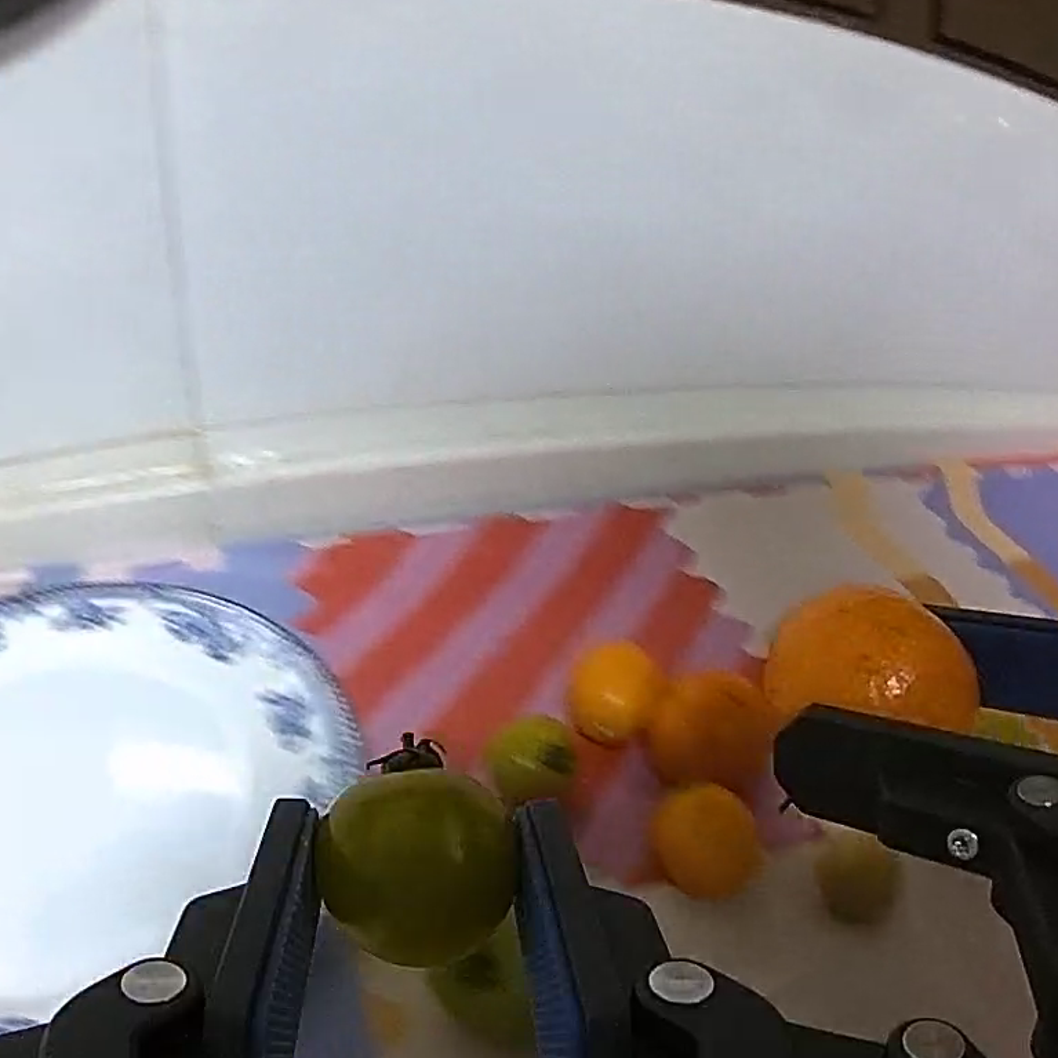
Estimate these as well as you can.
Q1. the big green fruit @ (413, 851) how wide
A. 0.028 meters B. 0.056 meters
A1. A. 0.028 meters

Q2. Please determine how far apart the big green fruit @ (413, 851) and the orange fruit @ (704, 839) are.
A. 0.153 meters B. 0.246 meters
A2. A. 0.153 meters

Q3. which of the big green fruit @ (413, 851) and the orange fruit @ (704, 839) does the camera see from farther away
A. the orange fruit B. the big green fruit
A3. A. the orange fruit

